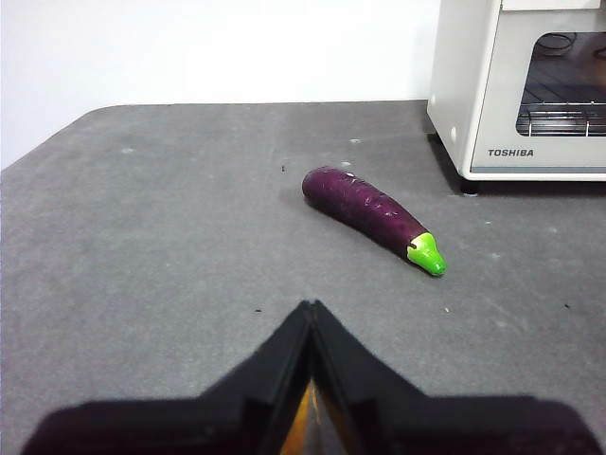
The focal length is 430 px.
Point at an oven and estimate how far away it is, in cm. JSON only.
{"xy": [473, 95], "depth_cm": 38.5}
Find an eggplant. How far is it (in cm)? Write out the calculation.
Location: (365, 205)
Endpoints: (367, 237), (390, 197)
Apparent size = √((390 - 367)² + (237 - 197)²) = 46 px
True size ≈ 3.9 cm
Distance = focal length × true size / apparent size = 430 × 3.9 / 46 = 36.5 cm
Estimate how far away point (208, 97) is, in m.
0.731
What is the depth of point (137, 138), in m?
0.603
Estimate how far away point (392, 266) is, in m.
0.343
